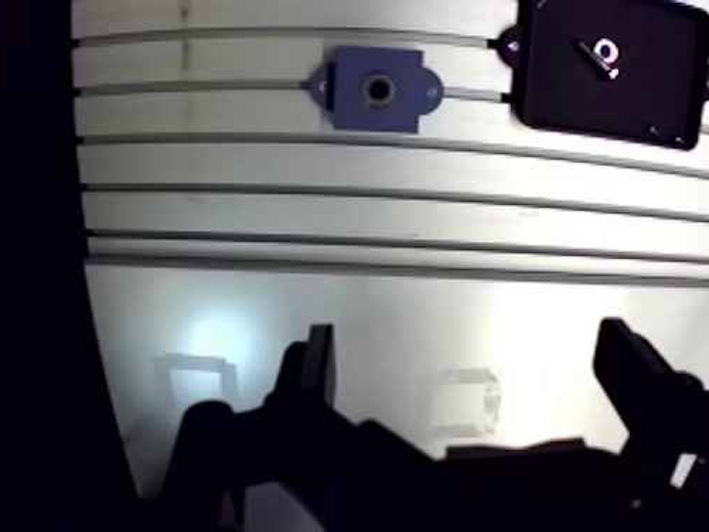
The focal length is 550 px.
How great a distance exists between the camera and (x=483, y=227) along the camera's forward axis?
52.6cm

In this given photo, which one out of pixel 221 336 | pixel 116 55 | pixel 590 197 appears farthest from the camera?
pixel 221 336

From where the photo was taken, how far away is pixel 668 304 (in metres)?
0.548

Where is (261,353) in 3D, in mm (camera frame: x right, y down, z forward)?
(-100, 93, 570)

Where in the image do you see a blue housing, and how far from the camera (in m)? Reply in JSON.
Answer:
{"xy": [377, 91], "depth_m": 0.458}

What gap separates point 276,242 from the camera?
537mm

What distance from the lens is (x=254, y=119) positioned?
48.8cm

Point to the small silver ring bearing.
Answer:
[604,51]

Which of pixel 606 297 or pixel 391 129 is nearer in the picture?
pixel 391 129

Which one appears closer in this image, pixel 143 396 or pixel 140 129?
pixel 140 129

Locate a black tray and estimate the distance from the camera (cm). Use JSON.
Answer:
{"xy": [660, 72], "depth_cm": 45.6}

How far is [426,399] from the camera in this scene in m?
0.594

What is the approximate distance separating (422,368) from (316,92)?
0.307 meters

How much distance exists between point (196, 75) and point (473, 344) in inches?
15.43

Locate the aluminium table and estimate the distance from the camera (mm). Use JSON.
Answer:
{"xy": [412, 198], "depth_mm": 518}

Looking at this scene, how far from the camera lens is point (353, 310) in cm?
55.1

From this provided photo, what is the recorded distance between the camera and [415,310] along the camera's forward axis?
0.552 m

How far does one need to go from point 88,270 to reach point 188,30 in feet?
0.889

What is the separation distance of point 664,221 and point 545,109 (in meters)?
0.190

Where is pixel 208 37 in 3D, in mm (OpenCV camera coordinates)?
(-137, -213, 461)

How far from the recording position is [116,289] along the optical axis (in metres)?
0.542
